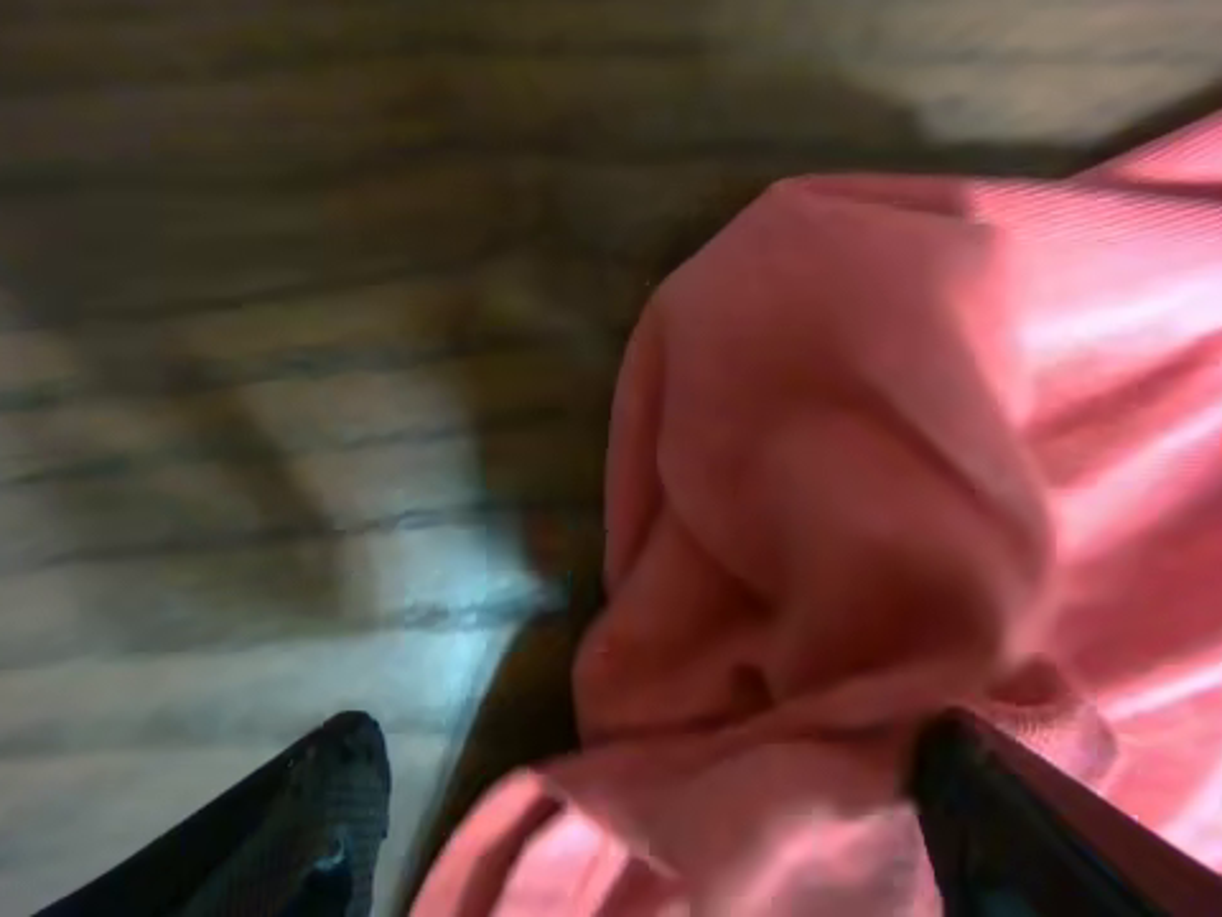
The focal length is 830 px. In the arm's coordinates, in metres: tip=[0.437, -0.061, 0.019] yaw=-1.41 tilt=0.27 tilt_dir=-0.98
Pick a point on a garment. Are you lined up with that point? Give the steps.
Garment: pixel (854, 513)
Where the gripper would land: (623, 684)
Gap right in the picture ~ 0.027 m
Gap up in the picture ~ 0.026 m
Picture right, in the arm's axes = (cos(yaw), sin(yaw)) = (cos(-1.41), sin(-1.41)) = (0.160, -0.987)
Picture up, in the arm's axes = (-sin(yaw), cos(yaw)) = (0.987, 0.160)
Move = gap right * picture right + gap up * picture up = 0.027 * (0.160, -0.987) + 0.026 * (0.987, 0.160) = (0.030, -0.022) m
Goal = tip + move = (0.437, -0.061) + (0.030, -0.022) = (0.467, -0.083) m
Length of the move = sqrt(0.030**2 + (-0.022)**2) = 0.037 m
Lined up (within 0.02 m)? 0.037 >= 0.02, so no
